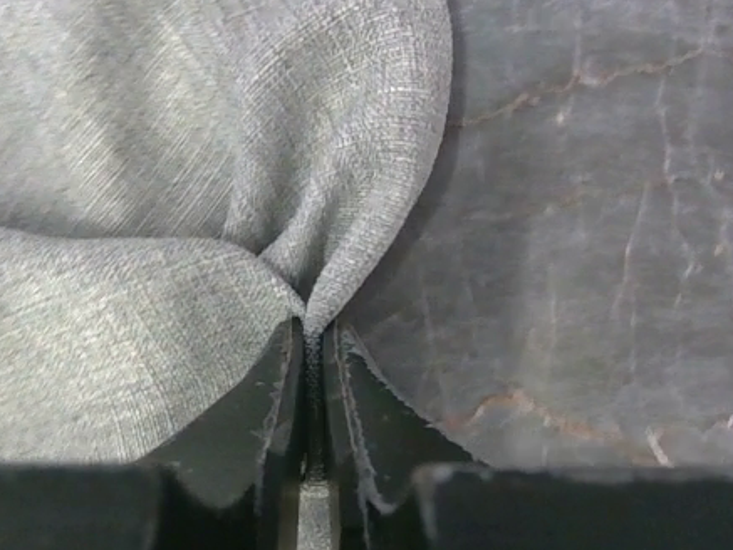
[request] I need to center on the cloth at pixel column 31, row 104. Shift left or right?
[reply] left
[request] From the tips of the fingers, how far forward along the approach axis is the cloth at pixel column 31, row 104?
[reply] 4.4cm
